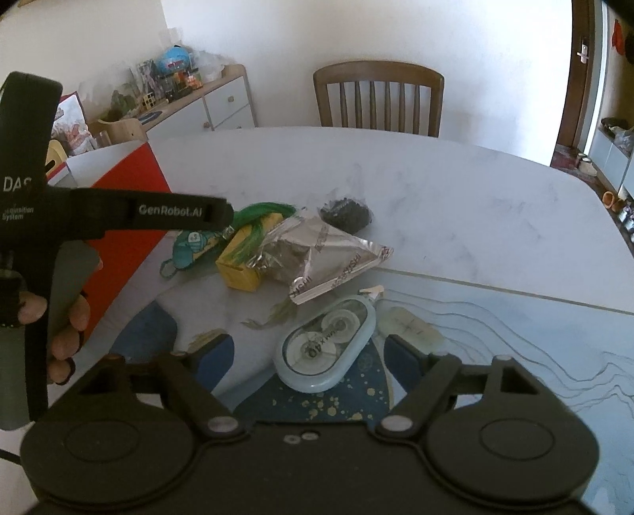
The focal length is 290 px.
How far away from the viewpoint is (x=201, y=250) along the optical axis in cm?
25.3

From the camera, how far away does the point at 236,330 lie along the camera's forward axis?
0.221 meters

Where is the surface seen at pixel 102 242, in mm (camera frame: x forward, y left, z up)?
(236, 206, 28)

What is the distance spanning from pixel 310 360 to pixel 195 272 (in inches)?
5.98

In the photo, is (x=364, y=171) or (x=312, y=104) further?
(x=312, y=104)

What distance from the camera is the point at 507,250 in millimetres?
236

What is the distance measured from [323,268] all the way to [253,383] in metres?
0.094

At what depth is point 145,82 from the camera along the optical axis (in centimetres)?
80.6

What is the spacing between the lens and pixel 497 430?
0.156 ft

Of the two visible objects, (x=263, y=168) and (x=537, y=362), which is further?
(x=263, y=168)

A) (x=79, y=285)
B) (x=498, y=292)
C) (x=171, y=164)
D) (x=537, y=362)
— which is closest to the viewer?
(x=79, y=285)

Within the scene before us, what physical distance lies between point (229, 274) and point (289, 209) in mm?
88

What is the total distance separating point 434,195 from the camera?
11.88 inches

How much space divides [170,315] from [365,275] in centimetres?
17.2

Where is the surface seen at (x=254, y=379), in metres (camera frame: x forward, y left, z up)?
(0.192, 0.039, -0.075)

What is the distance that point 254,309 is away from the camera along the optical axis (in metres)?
0.232

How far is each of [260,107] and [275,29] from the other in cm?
35.6

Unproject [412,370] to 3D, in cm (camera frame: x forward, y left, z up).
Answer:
(10.2, -3.8, -3.7)

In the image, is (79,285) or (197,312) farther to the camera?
(197,312)

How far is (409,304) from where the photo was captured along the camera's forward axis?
0.710ft

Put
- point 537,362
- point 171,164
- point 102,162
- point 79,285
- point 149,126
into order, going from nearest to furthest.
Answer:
point 79,285
point 537,362
point 102,162
point 171,164
point 149,126

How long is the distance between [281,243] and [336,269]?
44mm

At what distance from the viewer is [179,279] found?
26.7 centimetres
